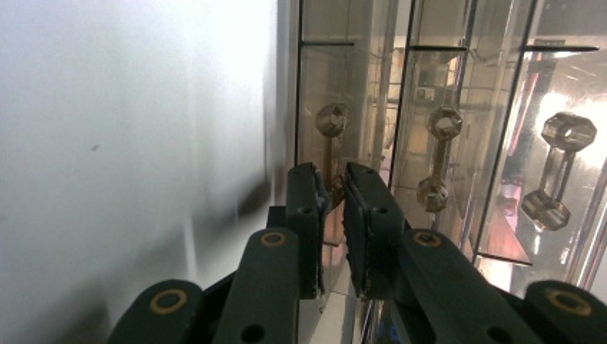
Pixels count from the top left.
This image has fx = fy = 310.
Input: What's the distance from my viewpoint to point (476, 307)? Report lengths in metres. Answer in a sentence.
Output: In camera coordinates, point (476, 307) has a depth of 0.048 m.
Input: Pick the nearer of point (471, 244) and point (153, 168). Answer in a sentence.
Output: Between point (153, 168) and point (471, 244), the nearer to the camera turns out to be point (153, 168).
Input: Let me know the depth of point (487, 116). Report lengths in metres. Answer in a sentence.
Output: The camera sees point (487, 116) at a depth of 0.085 m.
